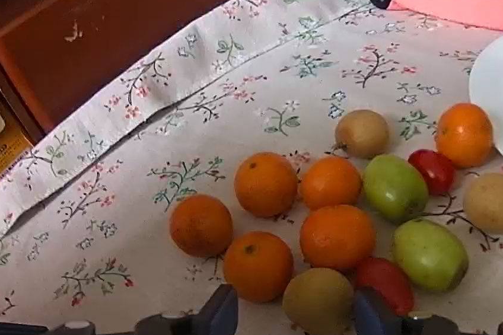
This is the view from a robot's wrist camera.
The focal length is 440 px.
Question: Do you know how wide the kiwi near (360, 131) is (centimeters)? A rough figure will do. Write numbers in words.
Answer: three centimetres

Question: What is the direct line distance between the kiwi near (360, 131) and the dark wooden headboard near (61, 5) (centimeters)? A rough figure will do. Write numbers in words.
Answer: twenty-five centimetres

